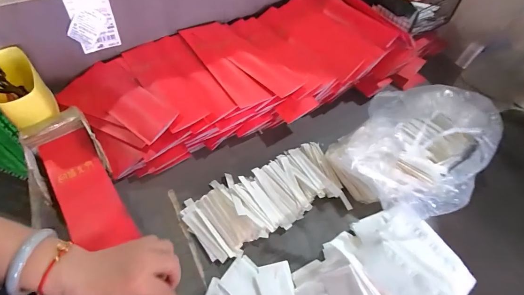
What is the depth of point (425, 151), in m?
0.410
